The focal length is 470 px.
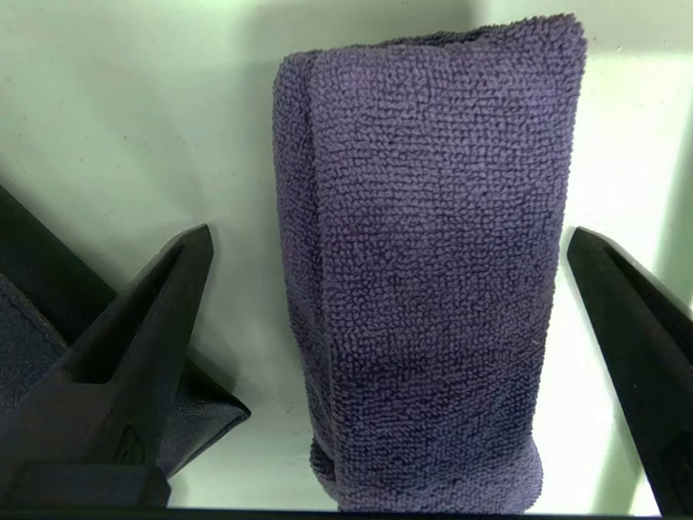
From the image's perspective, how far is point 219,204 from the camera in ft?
0.420

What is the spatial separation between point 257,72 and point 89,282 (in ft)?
0.234

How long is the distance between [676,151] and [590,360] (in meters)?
0.070

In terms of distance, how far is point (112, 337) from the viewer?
83 millimetres

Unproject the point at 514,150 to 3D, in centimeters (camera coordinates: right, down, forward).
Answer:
(2.9, -1.9, 7.9)

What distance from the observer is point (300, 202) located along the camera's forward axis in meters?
0.092

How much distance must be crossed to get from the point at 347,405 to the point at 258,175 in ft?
0.215

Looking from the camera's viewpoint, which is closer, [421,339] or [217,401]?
[421,339]

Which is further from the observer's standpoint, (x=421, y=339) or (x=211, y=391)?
(x=211, y=391)

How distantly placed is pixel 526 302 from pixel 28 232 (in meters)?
0.120

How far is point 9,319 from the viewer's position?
10.5 cm

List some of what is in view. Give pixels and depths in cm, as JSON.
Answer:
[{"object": "grey towel", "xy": [423, 274], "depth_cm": 8.5}]

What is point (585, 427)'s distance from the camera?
0.544ft

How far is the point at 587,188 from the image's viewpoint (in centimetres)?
13.3

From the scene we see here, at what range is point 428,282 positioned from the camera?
86 millimetres

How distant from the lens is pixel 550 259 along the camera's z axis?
9.1 centimetres

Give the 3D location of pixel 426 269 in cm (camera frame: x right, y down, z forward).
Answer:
(1.4, 0.2, 8.5)

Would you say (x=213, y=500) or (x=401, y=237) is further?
(x=213, y=500)
